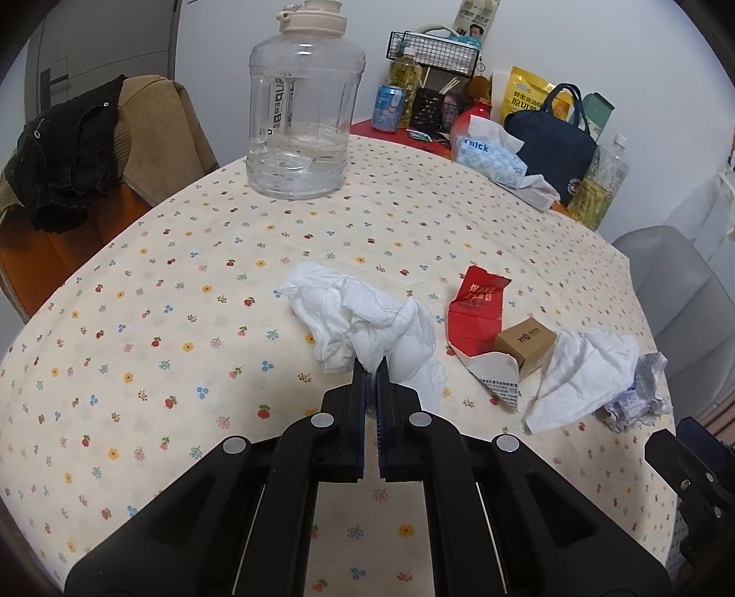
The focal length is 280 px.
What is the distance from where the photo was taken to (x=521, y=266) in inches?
10.82

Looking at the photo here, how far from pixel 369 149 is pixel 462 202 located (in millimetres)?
200

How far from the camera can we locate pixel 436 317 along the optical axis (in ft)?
0.67

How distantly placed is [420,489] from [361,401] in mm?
77

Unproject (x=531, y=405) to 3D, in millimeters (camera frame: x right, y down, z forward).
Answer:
(115, 78, 163)

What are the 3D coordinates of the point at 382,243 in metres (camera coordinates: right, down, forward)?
(0.015, -0.047, 0.257)

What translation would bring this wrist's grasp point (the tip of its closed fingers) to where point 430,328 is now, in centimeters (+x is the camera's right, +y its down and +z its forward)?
(3.1, -1.9, 0.1)

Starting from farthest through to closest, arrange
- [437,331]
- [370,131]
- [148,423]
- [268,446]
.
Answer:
[370,131]
[437,331]
[148,423]
[268,446]

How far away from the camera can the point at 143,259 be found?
18.8 centimetres

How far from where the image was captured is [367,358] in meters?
0.12

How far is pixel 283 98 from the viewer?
213 mm

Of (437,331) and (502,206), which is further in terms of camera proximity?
(502,206)

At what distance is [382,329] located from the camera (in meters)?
0.13

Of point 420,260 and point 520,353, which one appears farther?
point 420,260

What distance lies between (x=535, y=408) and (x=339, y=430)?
145 mm

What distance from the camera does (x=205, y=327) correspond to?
162 mm

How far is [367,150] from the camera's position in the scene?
0.44 m

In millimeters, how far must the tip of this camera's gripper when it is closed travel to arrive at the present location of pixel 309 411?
43

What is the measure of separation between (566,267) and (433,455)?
0.35m

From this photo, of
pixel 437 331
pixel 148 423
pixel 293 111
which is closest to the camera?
pixel 148 423

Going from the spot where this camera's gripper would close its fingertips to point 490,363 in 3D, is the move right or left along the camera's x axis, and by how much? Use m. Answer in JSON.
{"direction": "right", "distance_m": 0.078}

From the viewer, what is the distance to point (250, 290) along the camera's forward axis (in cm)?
19.0

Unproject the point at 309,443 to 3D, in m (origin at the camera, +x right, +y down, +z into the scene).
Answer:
(-0.016, 0.041, 0.068)

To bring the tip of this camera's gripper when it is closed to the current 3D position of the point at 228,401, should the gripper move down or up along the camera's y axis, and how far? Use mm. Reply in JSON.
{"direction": "down", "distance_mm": 24}

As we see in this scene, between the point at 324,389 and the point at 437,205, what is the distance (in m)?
0.27

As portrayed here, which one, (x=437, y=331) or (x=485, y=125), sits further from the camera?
(x=485, y=125)

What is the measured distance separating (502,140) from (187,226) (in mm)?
531
